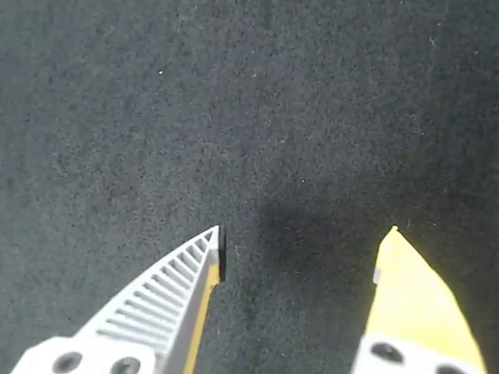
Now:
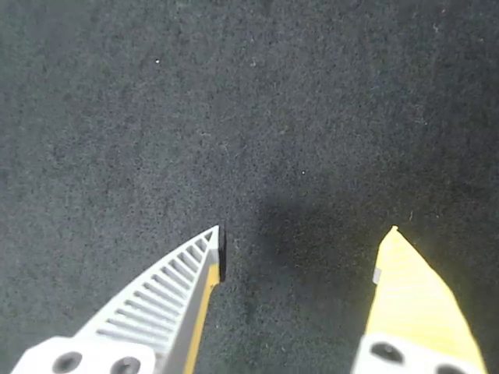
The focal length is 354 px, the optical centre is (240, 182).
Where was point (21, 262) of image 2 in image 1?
[26, 268]
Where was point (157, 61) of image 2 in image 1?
[161, 72]
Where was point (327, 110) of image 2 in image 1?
[326, 120]
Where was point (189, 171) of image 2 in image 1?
[191, 179]
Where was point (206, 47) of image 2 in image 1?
[208, 59]
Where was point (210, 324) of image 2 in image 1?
[211, 330]
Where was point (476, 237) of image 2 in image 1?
[473, 244]
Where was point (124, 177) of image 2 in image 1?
[127, 185]
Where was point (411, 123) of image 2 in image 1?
[408, 133]
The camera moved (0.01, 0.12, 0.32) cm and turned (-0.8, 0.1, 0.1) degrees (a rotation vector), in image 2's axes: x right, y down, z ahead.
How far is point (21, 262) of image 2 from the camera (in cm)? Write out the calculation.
Match in image 1: (26, 268)
Lens distortion: small
Without the rotation = (26, 268) rotated by (0.8, -0.1, -0.1) degrees = (26, 263)
Shift in x = 26 - 21 = 5 px, too small to triangulate
Depth ≈ 15.5 cm
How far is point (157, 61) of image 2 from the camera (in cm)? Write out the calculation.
Match in image 1: (161, 72)
Lens distortion: small
Without the rotation = (161, 72) rotated by (0.8, -0.1, -0.1) degrees = (160, 67)
Shift in y = 67 - 61 = 6 px, too small to triangulate
Depth ≈ 14.7 cm
